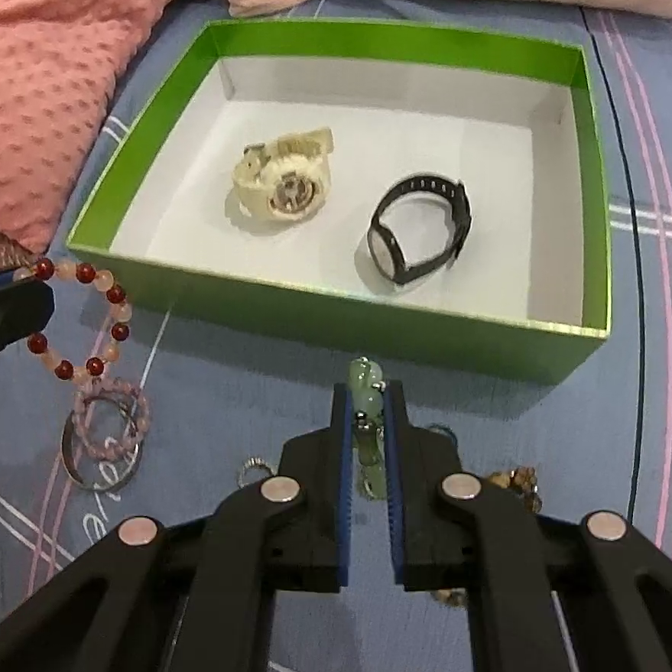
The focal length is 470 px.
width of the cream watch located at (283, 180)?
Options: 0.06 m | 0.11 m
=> 0.06 m
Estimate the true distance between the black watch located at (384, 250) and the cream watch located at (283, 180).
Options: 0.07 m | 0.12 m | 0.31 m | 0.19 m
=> 0.07 m
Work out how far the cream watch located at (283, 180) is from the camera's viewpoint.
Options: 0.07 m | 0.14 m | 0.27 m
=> 0.27 m
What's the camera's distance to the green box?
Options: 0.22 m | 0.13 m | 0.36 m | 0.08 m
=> 0.22 m
